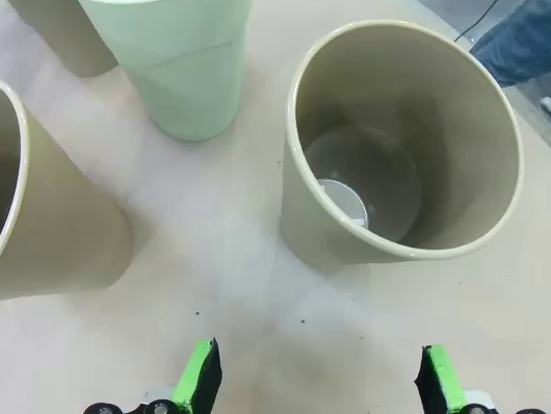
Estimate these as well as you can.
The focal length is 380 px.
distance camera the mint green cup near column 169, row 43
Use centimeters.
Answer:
14.6 centimeters
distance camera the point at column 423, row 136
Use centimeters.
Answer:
17.4 centimeters
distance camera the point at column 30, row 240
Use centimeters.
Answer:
10.9 centimeters
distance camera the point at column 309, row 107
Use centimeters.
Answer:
15.5 centimeters
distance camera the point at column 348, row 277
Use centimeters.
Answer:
25.8 centimeters
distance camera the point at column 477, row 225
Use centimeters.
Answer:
12.1 centimeters
